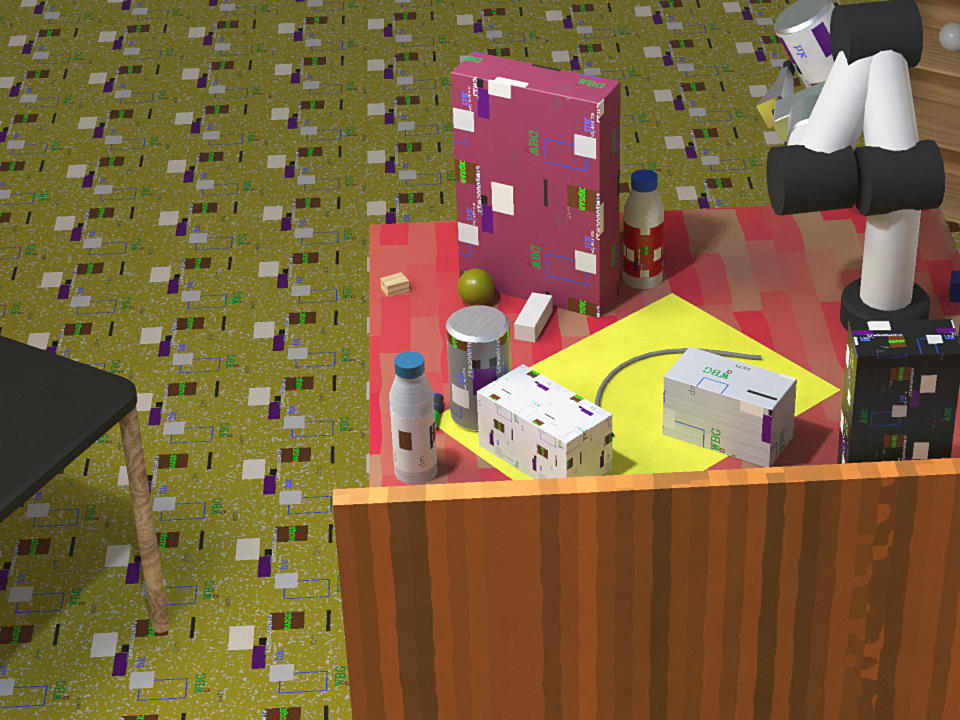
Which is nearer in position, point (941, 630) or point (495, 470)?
point (941, 630)

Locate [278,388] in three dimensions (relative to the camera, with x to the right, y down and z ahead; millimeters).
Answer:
(-365, 52, 3823)

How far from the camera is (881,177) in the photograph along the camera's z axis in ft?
7.311

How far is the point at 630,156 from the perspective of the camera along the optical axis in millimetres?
4471

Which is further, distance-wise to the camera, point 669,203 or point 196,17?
point 196,17

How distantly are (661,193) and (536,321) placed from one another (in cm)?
203.0

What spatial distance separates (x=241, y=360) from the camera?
12.791 feet

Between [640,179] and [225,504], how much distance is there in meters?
1.396

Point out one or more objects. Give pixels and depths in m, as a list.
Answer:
- block (533, 317): 2.366 m
- bottle (412, 420): 2.115 m

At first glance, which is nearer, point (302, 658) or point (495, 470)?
point (495, 470)

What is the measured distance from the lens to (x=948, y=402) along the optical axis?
2.052 meters

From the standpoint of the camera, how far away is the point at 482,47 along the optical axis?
490.8cm

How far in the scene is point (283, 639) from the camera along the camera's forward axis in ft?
10.751

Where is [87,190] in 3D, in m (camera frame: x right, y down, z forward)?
(-0.822, -0.355, 4.425)

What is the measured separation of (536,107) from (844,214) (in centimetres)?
48.7

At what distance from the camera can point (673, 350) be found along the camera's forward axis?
2.333 meters

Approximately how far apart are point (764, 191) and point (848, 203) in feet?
6.831

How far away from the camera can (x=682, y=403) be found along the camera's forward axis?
2179 millimetres
